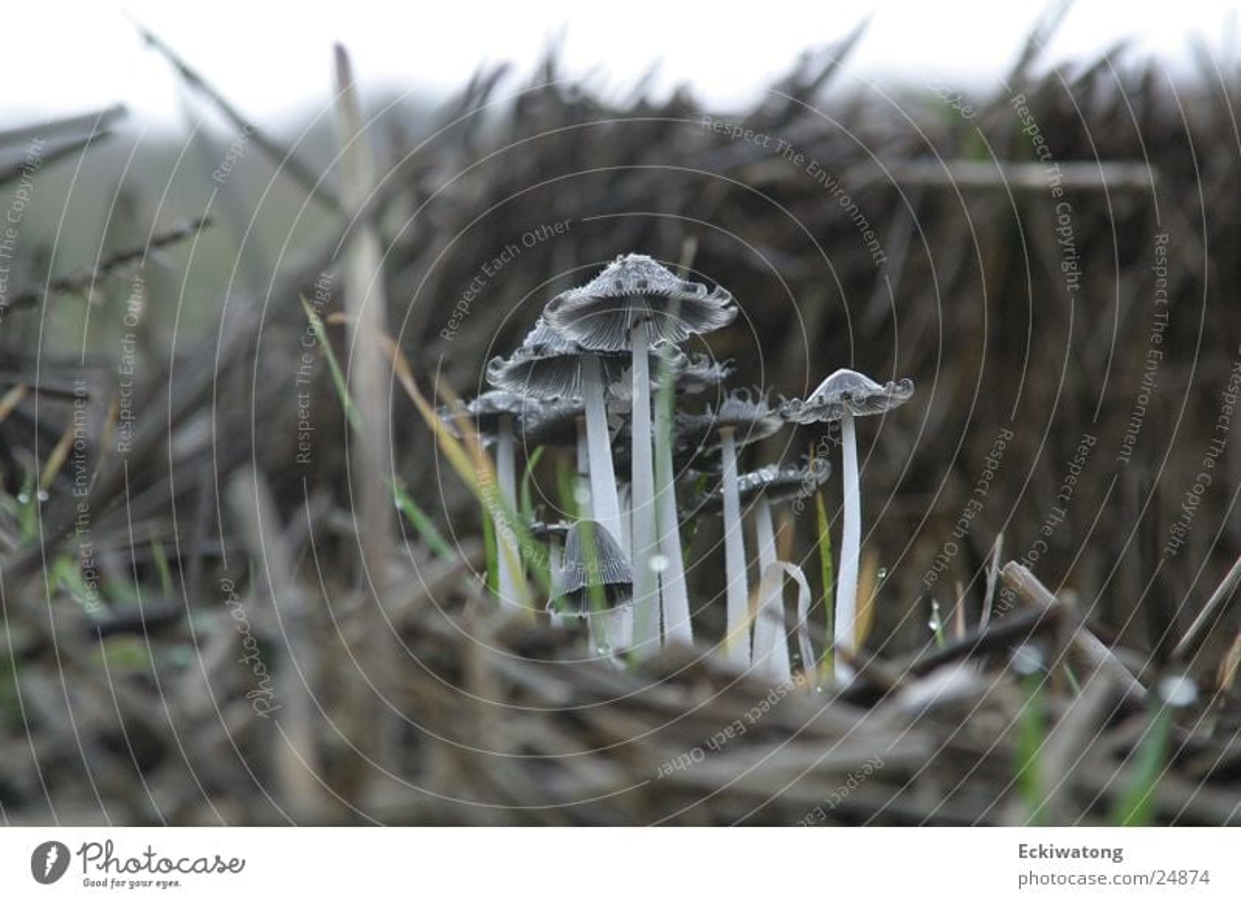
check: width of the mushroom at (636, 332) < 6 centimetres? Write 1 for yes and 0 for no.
1
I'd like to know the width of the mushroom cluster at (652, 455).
8.9 centimetres
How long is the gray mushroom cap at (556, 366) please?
4.1 centimetres
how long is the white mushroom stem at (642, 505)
6.5 centimetres
